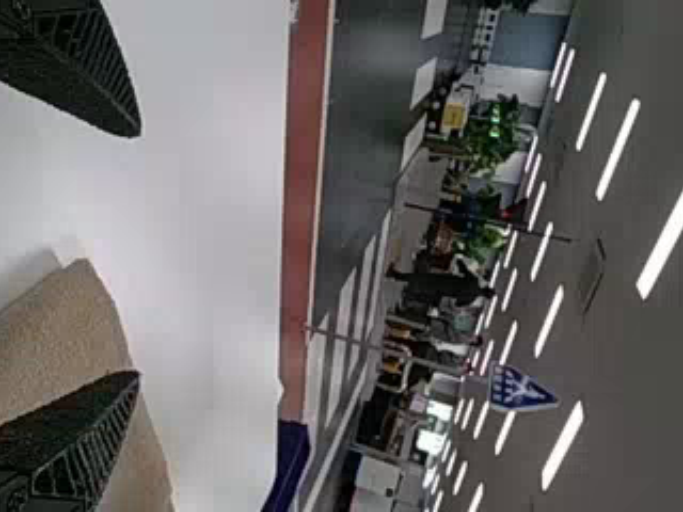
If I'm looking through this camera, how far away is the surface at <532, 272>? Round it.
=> approx. 799 centimeters
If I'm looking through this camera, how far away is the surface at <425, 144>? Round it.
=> approx. 809 centimeters
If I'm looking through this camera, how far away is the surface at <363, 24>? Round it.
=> approx. 349 centimeters
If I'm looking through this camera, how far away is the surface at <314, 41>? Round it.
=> approx. 272 centimeters
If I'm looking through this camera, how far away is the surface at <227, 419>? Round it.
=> approx. 65 centimeters
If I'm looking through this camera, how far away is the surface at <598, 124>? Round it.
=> approx. 677 centimeters
